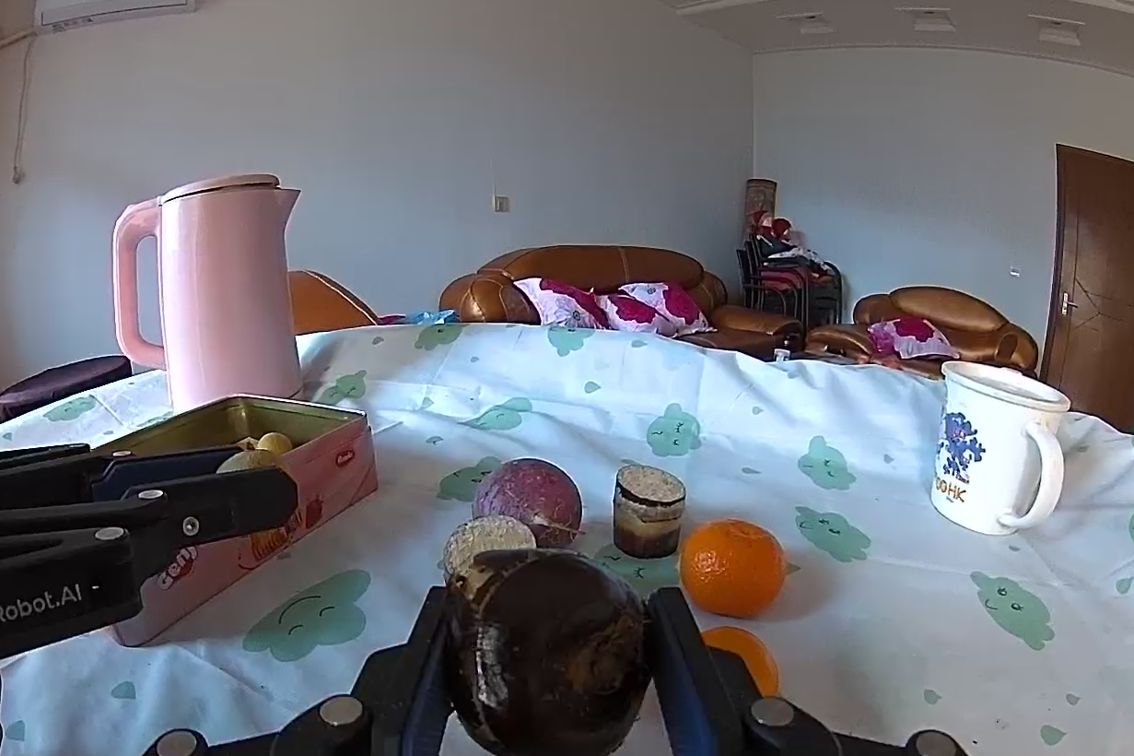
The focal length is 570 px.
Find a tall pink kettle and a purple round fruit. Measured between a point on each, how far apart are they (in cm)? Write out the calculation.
Tall pink kettle: at (219, 230), depth ≈ 40.1 cm
Purple round fruit: at (536, 492), depth ≈ 25.3 cm
Difference across the image ≈ 35.1 cm
Depth difference = 40.1 − 25.3 = 14.8 cm
Straight-line distance = √(difference across the image² + depth difference²) = √(35.1² + 14.8²) = 38.1 cm
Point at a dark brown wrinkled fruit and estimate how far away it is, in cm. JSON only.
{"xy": [546, 634], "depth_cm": 9.4}
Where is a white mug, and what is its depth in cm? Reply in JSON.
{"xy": [997, 459], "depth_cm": 26.8}
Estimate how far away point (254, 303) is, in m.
0.444
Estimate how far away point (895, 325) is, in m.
2.955
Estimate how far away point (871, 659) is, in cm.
19.4
